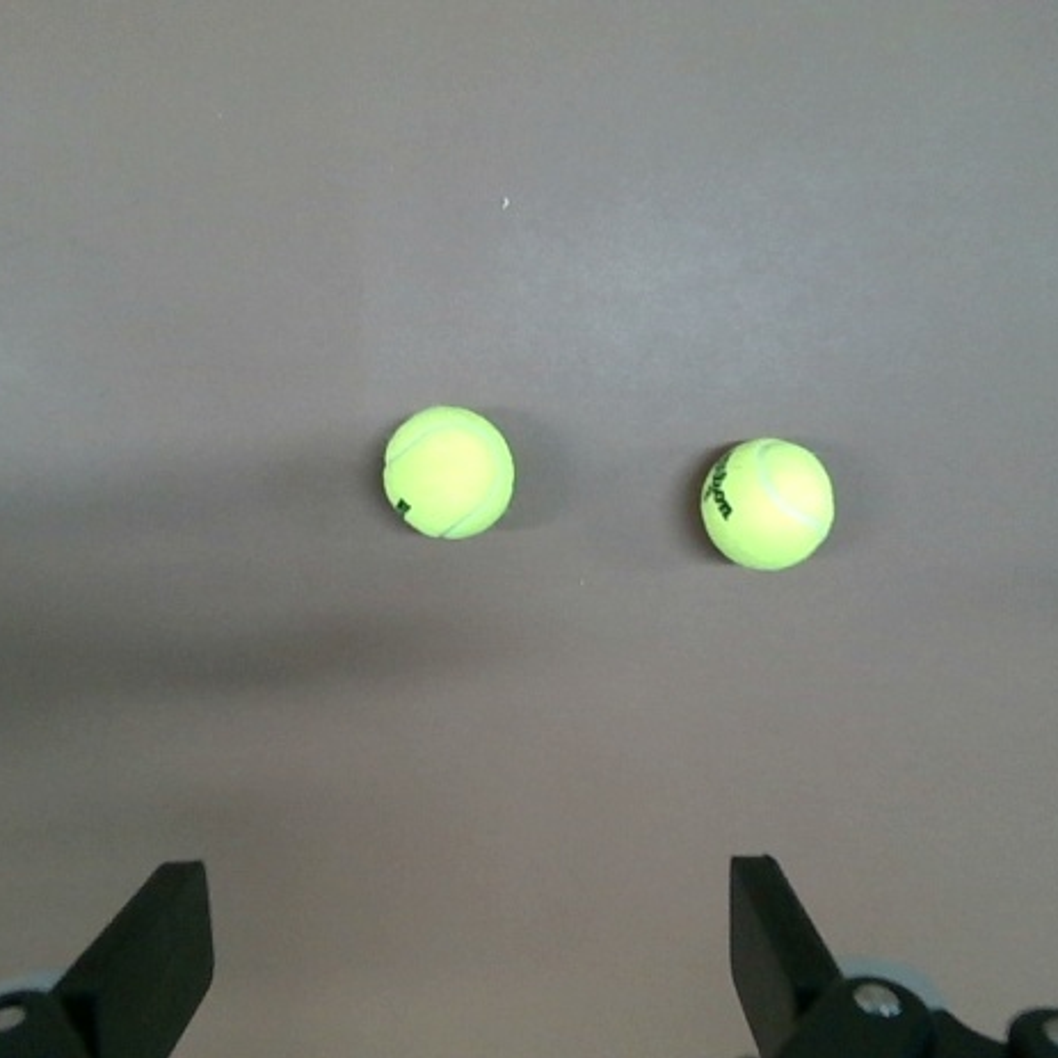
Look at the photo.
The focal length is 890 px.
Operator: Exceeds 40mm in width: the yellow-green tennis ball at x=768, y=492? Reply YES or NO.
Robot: YES
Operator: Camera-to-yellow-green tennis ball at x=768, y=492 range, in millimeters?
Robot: ~436mm
